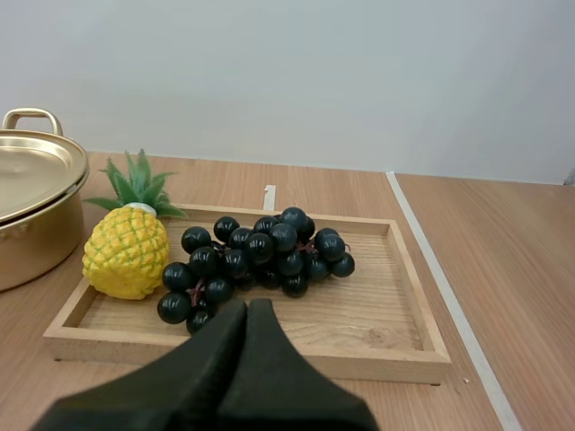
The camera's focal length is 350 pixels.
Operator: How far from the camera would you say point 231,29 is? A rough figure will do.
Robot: about 386 mm
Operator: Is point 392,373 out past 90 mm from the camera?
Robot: yes
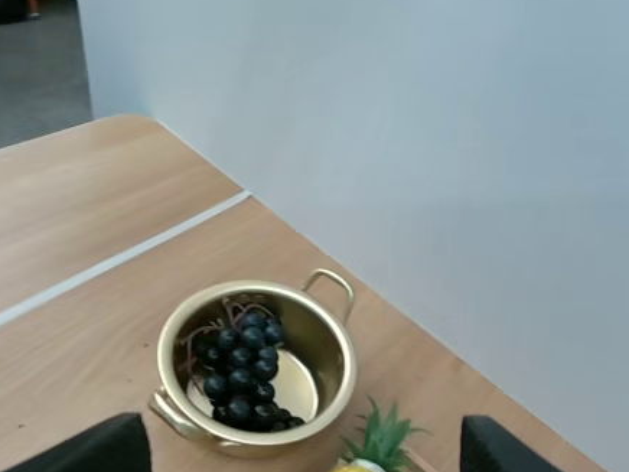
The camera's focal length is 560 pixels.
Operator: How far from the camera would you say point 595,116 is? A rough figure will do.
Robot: about 402 mm
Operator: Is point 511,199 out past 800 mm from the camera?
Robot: no
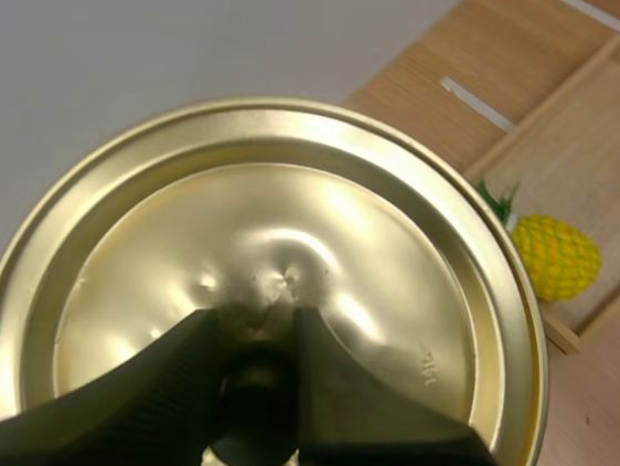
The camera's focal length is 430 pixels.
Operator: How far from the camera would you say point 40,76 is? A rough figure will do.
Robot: about 215 mm
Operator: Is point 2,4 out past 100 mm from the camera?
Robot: yes
